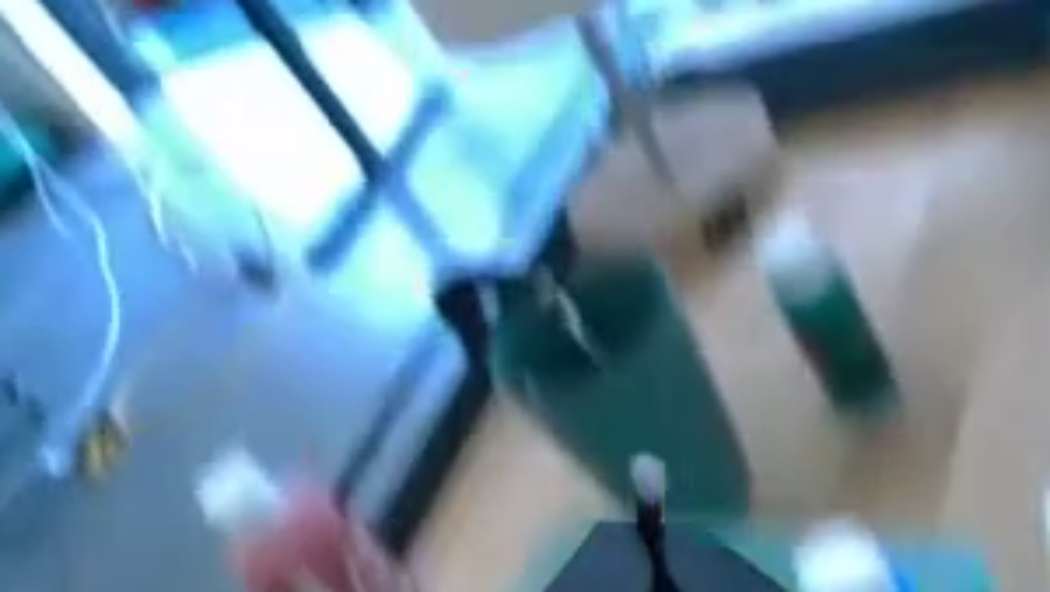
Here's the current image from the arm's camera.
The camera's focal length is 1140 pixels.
is the green cup thinner than 15 centimeters across
Reply YES or NO. Answer: YES
Measure longest side of the green cup. Answer: 12.6 centimeters
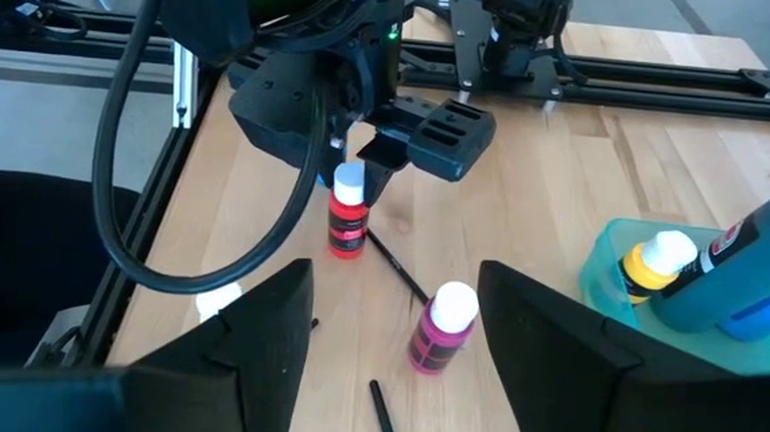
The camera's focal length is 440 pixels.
is the white cap at (457, 302) thinner than 5.5 centimeters across
Reply YES or NO. Answer: YES
